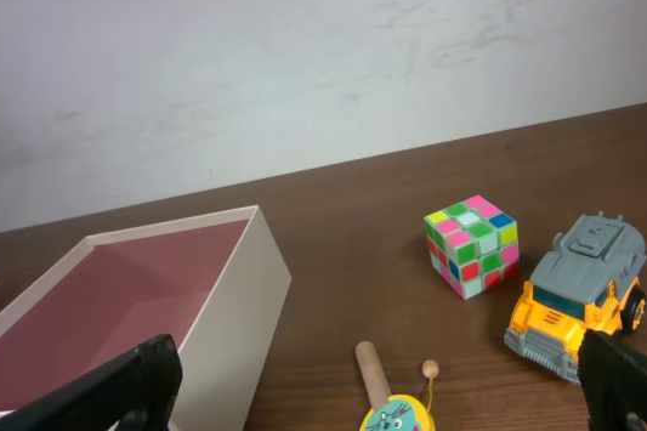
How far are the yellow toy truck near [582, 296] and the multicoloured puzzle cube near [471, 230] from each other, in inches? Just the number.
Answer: 4.1
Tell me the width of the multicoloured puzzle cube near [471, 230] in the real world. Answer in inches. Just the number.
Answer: 3.1
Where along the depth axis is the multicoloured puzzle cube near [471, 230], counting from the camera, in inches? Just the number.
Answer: 12.3
